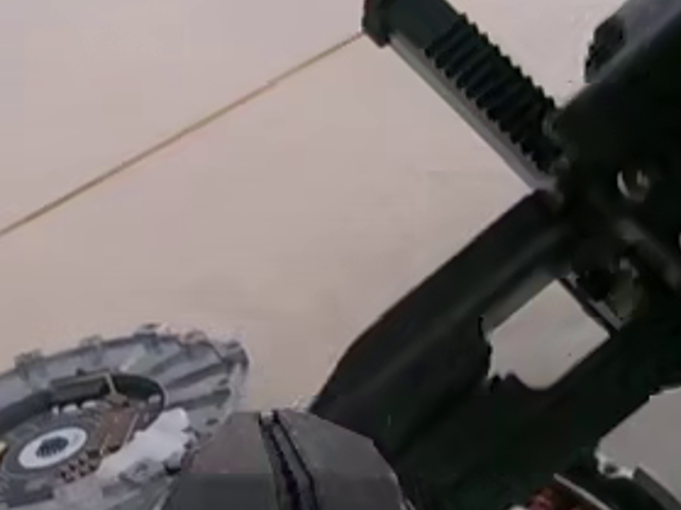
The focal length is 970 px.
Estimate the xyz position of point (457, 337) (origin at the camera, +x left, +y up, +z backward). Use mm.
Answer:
(-17, -13, -144)

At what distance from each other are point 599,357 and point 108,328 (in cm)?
16.0

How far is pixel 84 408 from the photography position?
0.212m

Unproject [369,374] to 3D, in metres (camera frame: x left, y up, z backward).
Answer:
(-0.004, -0.018, -0.145)

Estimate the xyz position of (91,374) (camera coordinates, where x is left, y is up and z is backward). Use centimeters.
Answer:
(5.8, -2.8, -21.8)

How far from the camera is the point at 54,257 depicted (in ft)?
0.979

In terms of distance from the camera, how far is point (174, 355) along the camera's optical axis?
8.63 inches

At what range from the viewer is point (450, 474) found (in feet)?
0.463

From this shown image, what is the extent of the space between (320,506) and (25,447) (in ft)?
0.481

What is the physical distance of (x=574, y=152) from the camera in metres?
0.140

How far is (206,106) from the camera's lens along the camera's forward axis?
39.8 cm

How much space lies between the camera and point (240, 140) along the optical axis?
370mm

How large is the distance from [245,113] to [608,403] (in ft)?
0.905

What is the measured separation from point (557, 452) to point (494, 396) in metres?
0.012

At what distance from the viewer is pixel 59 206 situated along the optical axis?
0.330 metres

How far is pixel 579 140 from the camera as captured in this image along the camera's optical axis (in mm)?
139

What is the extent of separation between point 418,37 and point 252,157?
7.61 inches

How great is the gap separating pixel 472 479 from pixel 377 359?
0.022 m
